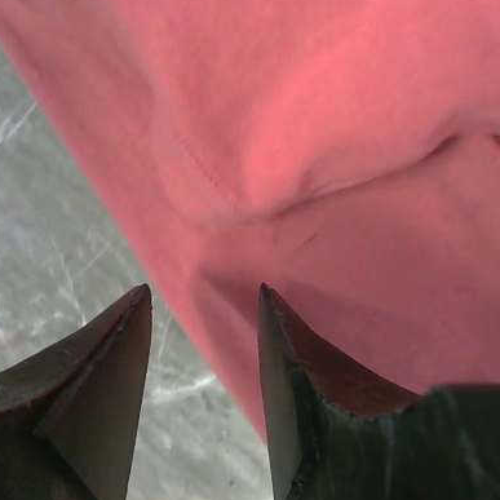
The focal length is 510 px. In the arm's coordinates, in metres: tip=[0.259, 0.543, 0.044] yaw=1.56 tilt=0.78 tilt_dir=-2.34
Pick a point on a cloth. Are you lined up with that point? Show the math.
Cloth: pixel (321, 115)
Spot straight below the gripper: (235, 279)
Error right in the picture: about 0.034 m
Error up in the picture: about 0.055 m
Picture right, in the arm's axes = (cos(yaw), sin(yaw)) = (cos(1.56), sin(1.56)) = (0.011, 1.000)
Picture up, in the arm's axes = (-sin(yaw), cos(yaw)) = (-1.000, 0.011)
Move = error right * picture right + error up * picture up = 0.034 * (0.011, 1.000) + 0.055 * (-1.000, 0.011) = (-0.055, 0.035) m
Goal = tip + move = (0.259, 0.543) + (-0.055, 0.035) = (0.204, 0.578) m
Length of the move = sqrt((-0.055)^2 + 0.035^2) = 0.065 m
Lined up (within 0.02 m)? 0.065 >= 0.02, so no
